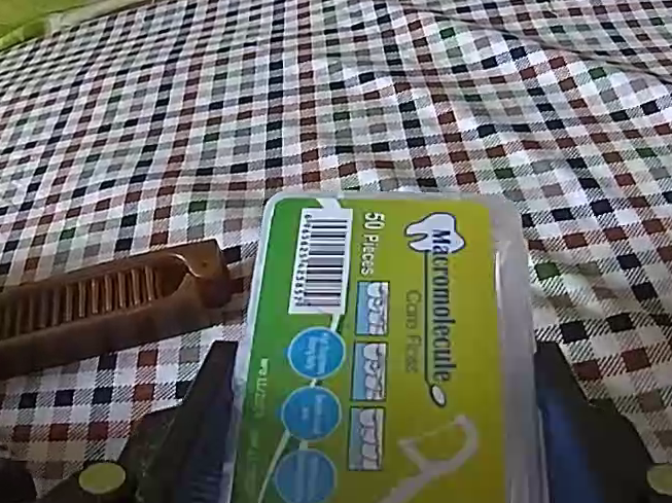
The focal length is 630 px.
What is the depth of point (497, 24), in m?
0.298
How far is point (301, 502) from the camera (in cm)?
8.9
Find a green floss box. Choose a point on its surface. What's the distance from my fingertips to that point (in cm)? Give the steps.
Where the fingertips would meet: pixel (386, 366), depth: about 12.9 cm
Green floss box: pixel (382, 465), depth: about 9.2 cm
Ahead = object depth - fingertip depth = 9.2 - 12.9 = -3.7 cm
Right of the fingertips: about -0.1 cm
Down from the fingertips: about 0.6 cm
Total distance = sqrt(ahead^2 + right^2 + down^2) = sqrt((-3.7)^2 + (-0.1)^2 + 0.6^2) = 3.7 cm
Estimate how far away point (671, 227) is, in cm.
19.0
